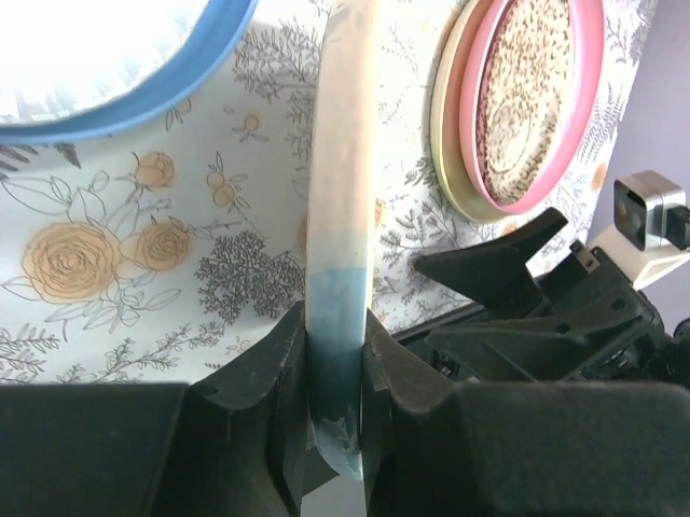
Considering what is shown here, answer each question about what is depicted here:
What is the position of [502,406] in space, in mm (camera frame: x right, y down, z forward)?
(13, 11, 33)

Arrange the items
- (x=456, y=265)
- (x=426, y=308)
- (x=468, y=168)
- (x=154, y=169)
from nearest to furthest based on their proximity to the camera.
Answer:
(x=154, y=169) < (x=468, y=168) < (x=456, y=265) < (x=426, y=308)

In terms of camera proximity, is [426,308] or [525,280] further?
[426,308]

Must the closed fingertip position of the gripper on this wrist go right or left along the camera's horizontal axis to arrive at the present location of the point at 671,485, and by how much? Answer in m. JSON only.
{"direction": "right", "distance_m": 0.025}

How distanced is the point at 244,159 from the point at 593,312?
22.4 centimetres

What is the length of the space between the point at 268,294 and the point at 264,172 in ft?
0.262

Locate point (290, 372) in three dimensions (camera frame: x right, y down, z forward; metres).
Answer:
(-0.009, 0.022, 0.087)

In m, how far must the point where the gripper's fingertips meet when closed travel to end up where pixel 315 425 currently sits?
0.044

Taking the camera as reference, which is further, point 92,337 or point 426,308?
point 426,308

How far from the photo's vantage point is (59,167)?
0.181 meters

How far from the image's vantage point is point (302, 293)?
0.295 meters

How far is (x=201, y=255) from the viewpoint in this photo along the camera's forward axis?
23.7 cm

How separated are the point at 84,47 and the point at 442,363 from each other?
1.326 feet

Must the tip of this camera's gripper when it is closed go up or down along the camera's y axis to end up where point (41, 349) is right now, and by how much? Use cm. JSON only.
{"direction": "down", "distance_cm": 2.4}

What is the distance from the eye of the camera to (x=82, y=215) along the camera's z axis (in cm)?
19.3

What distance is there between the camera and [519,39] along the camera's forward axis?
1.060ft

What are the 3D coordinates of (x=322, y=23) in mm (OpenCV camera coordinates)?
(-8, -135, 237)

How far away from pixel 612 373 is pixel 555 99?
0.239 metres

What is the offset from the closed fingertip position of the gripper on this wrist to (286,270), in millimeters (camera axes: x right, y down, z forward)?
(-32, -12, 130)

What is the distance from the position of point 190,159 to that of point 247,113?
0.132 ft

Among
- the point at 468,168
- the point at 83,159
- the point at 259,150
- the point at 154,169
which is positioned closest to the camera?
the point at 83,159

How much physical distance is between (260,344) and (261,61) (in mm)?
174

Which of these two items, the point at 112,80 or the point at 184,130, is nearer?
the point at 112,80

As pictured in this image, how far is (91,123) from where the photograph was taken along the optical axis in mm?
155

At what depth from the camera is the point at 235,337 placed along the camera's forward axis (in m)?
0.271

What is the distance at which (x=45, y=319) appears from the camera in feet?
0.649

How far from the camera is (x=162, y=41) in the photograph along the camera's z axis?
15.5cm
